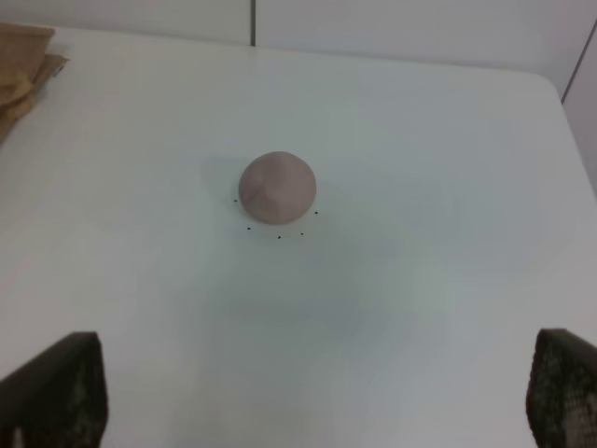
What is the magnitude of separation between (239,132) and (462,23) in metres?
0.299

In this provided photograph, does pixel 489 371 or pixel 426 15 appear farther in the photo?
pixel 426 15

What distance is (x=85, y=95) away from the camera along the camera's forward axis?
619 millimetres

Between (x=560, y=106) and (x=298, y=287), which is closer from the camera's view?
(x=298, y=287)

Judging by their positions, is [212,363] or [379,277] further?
[379,277]

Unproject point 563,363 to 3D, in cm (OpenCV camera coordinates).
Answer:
(4.8, 2.6, 10.6)

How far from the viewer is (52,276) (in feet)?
1.511

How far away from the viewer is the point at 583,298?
472 millimetres

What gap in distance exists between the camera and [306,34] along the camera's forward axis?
0.694m

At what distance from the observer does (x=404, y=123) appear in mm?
616

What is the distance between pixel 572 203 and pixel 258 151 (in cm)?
30.7

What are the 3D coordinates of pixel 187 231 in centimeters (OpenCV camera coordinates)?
(-10.0, 0.5, 50.0)

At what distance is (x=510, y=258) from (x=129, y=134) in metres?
0.386

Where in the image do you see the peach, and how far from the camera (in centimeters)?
[277, 189], 48.8 centimeters

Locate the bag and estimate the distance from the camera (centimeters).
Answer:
(19, 65), 59.6 centimeters

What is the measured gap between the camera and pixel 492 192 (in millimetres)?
551

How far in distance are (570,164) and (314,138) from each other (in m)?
0.262

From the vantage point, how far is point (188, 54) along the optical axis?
68.3cm

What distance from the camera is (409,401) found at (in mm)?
404
